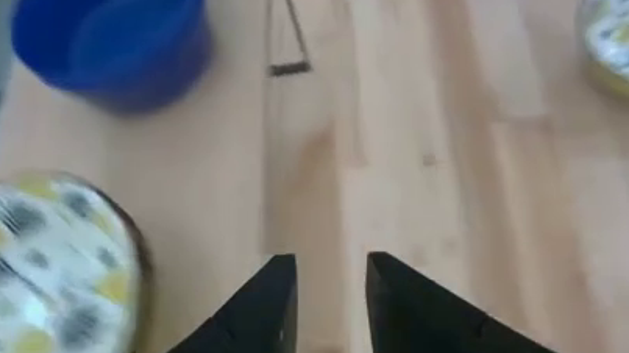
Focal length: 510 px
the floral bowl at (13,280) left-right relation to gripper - left
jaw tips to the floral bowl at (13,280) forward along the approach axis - 10 cm
